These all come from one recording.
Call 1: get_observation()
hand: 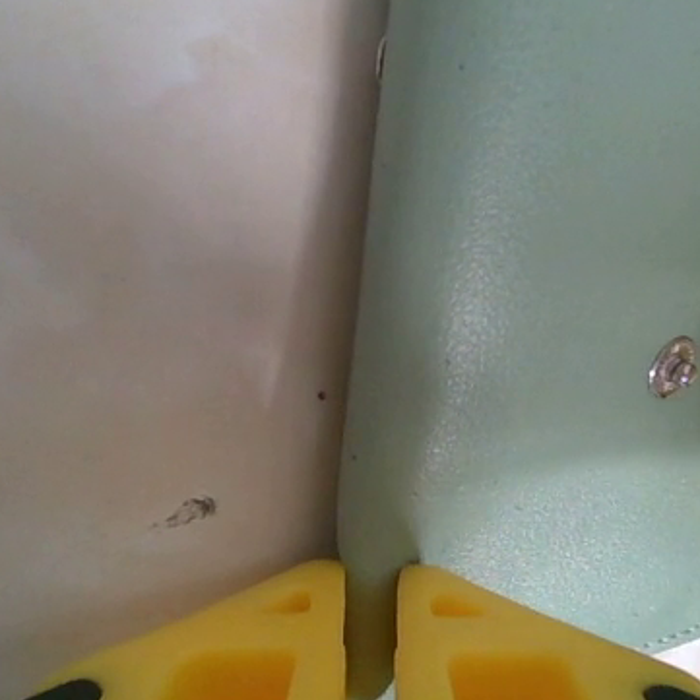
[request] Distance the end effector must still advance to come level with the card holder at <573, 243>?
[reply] 14mm.
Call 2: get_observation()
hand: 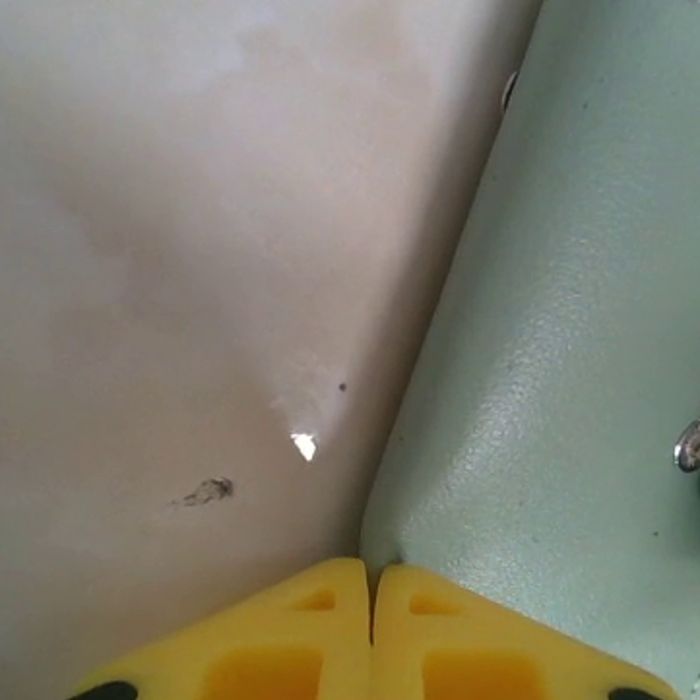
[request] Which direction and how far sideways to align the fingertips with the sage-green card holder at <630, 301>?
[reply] 30mm to the right.
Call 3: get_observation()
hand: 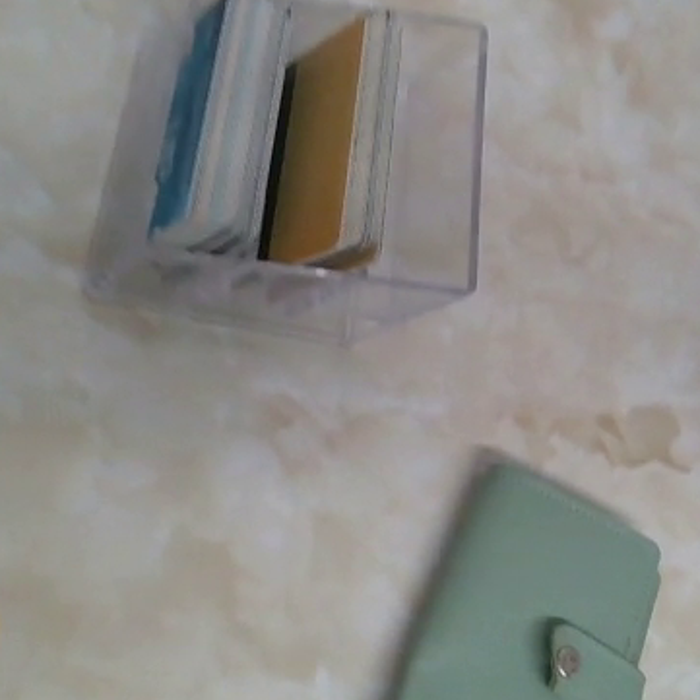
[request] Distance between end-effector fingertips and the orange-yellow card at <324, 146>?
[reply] 171mm.
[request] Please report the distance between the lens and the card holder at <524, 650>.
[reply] 256mm.
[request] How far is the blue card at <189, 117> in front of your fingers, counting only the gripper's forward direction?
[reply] 169mm.
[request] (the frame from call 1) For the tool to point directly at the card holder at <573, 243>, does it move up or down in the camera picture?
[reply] Up.
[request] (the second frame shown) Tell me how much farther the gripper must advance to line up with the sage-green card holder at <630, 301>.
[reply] 12mm.
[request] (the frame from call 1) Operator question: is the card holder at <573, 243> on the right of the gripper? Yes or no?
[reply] Yes.
